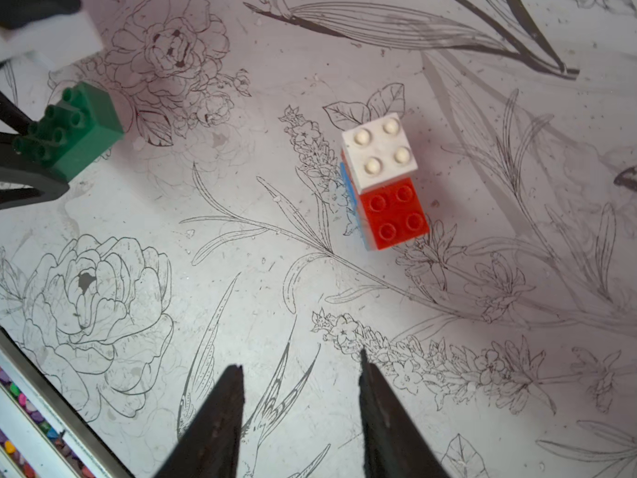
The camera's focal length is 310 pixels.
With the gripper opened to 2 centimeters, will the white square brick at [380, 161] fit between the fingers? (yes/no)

no

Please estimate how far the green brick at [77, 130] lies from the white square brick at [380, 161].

17.7 centimeters

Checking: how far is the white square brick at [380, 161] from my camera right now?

16.7 centimeters

